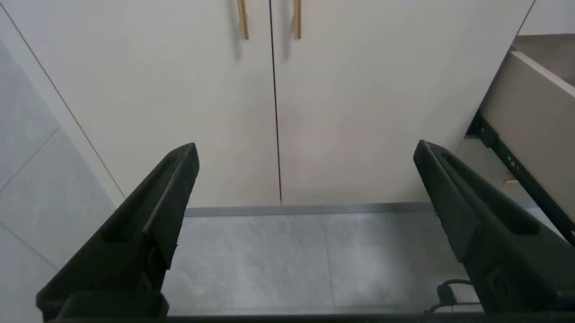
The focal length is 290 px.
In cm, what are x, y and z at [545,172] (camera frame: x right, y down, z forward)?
(43.0, 1.6, 47.8)

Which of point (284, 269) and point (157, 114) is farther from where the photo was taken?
point (284, 269)

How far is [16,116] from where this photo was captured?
469 mm

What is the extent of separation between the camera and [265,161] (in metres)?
0.635

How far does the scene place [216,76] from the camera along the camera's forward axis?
0.496 metres

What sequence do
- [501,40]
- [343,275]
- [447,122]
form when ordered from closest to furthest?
1. [501,40]
2. [447,122]
3. [343,275]

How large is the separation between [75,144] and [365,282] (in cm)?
72.0

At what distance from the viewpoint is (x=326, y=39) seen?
1.505 feet

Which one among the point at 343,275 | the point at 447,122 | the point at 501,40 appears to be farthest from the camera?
the point at 343,275

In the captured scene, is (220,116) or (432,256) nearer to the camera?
(220,116)

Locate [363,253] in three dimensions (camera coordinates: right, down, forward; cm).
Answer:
(20.4, 24.0, 77.6)

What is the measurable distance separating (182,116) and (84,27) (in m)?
0.196

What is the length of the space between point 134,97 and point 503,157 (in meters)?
0.701

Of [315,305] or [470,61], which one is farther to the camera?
[315,305]

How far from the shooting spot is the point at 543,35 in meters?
0.486

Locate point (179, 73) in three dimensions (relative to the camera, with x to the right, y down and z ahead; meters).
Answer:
(-0.180, -0.152, 0.490)

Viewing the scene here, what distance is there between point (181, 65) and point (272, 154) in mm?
248

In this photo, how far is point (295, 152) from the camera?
0.622m

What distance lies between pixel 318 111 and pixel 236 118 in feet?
0.510

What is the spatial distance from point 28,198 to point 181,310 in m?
0.399

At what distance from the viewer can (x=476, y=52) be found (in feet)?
1.589

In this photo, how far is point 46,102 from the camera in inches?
20.39

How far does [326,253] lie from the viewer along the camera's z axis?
30.59 inches
